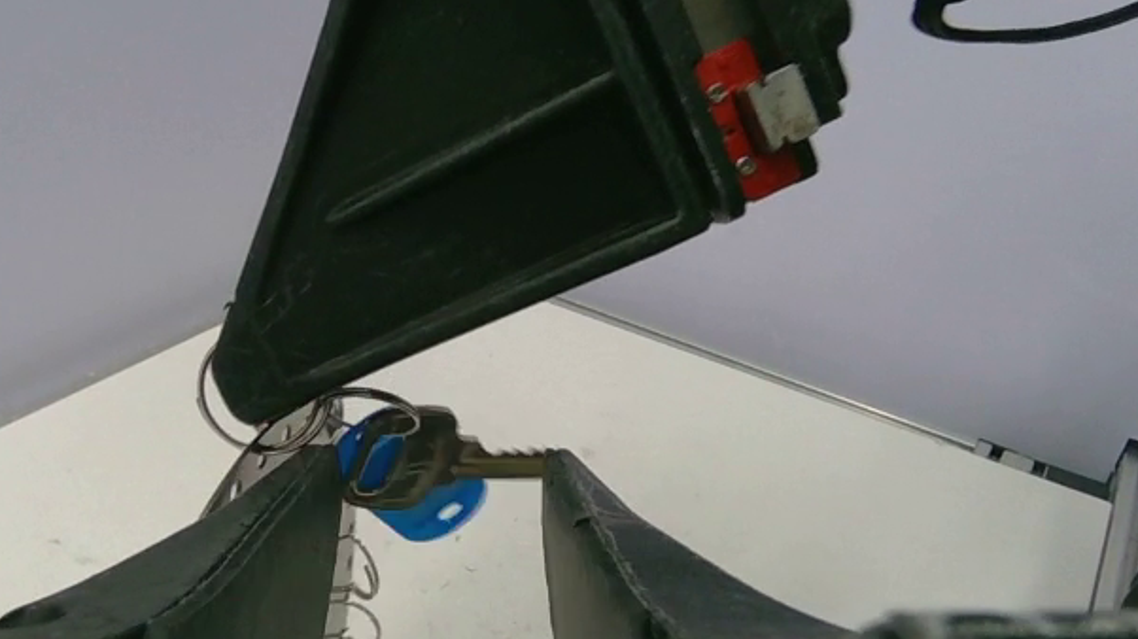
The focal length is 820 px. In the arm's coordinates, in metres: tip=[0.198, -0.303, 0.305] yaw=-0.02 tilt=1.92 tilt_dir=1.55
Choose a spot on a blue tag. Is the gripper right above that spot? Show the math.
Blue tag: at (450, 501)
Spot straight below the gripper: (438, 462)
Error right in the image ≈ 0.002 m
Error up in the image ≈ 0.002 m
Image right, in the arm's axes = (cos(yaw), sin(yaw)) = (cos(-0.02), sin(-0.02)) = (1.000, -0.020)
Image up, in the arm's axes = (-sin(yaw), cos(yaw)) = (0.020, 1.000)
Move = error right × image right + error up × image up = 0.002 × (1.000, -0.020) + 0.002 × (0.020, 1.000) = (0.002, 0.002) m
Target = tip + move = (0.198, -0.303) + (0.002, 0.002) = (0.200, -0.301) m
Length of the move = √(0.002² + 0.002²) = 0.003 m
Lined up (within 0.02 m)? 0.003 < 0.02, so yes
